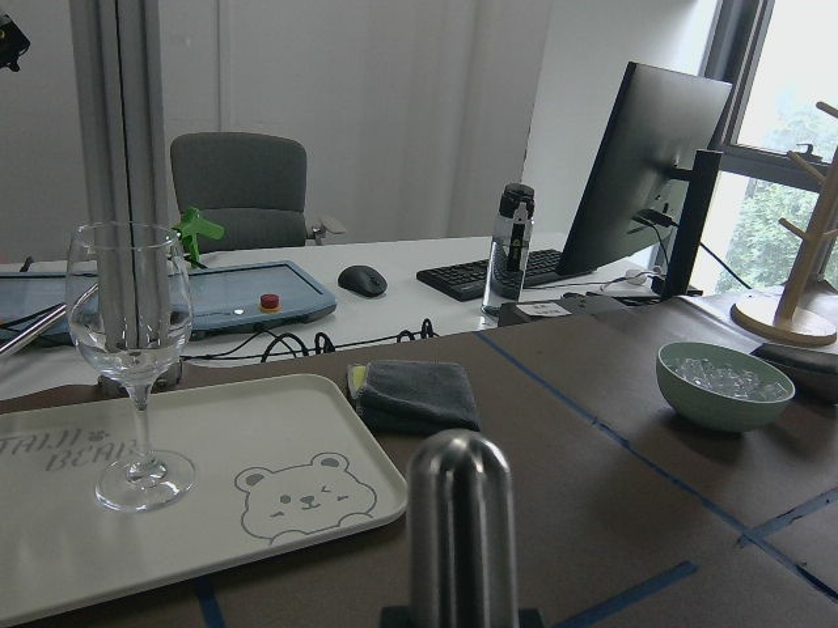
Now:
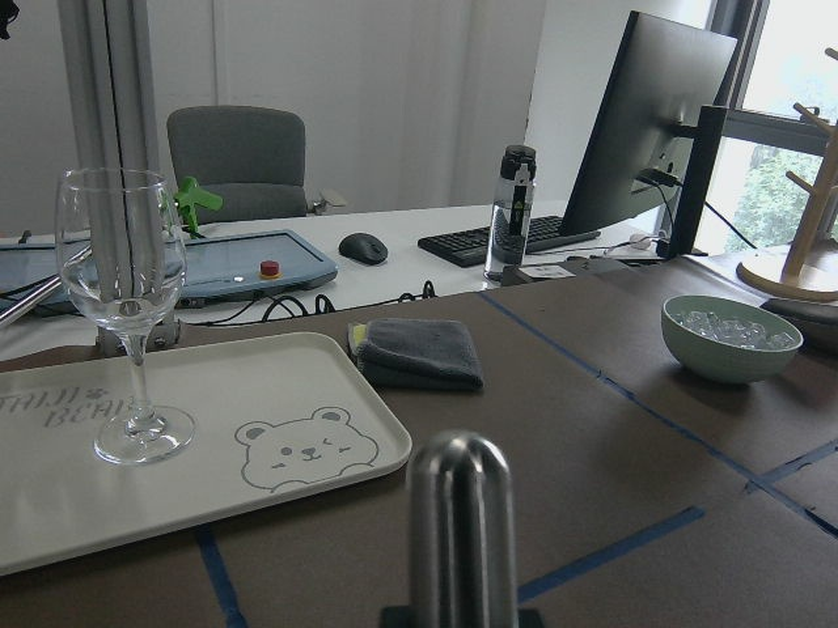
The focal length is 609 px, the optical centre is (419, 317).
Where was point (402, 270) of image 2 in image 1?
[401, 303]
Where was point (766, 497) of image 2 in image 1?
[758, 552]
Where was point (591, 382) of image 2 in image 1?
[586, 429]
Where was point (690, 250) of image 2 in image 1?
[685, 289]
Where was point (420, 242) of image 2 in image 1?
[419, 275]
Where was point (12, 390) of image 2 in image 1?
[14, 431]
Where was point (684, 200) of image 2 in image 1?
[679, 240]
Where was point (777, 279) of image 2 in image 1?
[770, 322]
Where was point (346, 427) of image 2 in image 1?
[344, 474]
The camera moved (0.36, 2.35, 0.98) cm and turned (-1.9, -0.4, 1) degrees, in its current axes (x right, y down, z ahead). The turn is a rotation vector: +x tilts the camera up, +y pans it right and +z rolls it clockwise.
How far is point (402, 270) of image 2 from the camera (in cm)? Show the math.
Same point in image 1: (401, 303)
Lens distortion: small
Without the rotation = (401, 303) rotated by (1.9, 0.4, -1) degrees = (405, 283)
Shift in y = 283 - 270 = 13 px
Pixels from centre = 283 - 317 = -34 px
Depth = (focal length * move down - pixels from centre * move ahead) / shift = (609 * 2.35 - (-34) * 0.98) / 13 = (1431.15 - (-33.32)) / 13 = 1464.47 / 13 = 112.7 cm
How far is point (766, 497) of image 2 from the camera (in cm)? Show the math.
Same point in image 1: (758, 552)
Lens distortion: small
Without the rotation = (758, 552) rotated by (1.9, 0.4, -1) degrees = (763, 524)
Shift in y = 524 - 497 = 27 px
Pixels from centre = 524 - 317 = 207 px
Depth = (focal length * move down - pixels from centre * move ahead) / shift = (609 * 2.35 - 207 * 0.98) / 27 = (1431.15 - 202.86) / 27 = 1228.29 / 27 = 45.5 cm
